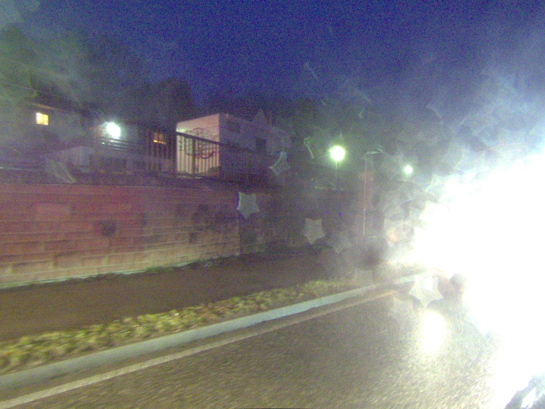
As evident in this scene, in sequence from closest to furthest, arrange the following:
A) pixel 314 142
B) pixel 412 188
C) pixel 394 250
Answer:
pixel 394 250 → pixel 412 188 → pixel 314 142

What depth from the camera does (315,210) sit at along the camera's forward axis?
520 inches

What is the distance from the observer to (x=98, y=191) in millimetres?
6003

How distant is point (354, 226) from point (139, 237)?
41.0 feet

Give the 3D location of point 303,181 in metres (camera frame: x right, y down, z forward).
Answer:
(1.21, -0.88, 13.13)

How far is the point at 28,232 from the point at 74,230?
2.04 ft

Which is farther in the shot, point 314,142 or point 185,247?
point 314,142

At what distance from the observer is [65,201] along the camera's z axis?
18.6ft

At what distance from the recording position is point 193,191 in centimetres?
767

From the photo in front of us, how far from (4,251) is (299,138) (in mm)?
46881

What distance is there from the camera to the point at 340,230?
15.4 m

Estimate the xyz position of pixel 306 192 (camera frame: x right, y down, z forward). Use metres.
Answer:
(1.27, -0.44, 12.67)

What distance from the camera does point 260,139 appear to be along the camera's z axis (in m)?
14.1

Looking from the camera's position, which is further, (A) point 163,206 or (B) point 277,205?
(B) point 277,205

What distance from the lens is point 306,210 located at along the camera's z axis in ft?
41.4

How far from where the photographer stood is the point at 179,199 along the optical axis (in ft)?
23.9

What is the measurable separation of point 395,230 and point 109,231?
17.4m

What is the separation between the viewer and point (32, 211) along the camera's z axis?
17.7 feet

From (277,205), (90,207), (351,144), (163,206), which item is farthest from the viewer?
(351,144)

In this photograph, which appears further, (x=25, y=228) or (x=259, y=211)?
(x=259, y=211)

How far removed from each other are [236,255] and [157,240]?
98.0 inches

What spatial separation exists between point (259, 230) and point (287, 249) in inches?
50.0

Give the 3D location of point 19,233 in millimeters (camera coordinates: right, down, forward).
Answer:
(-3932, 441, 5284)
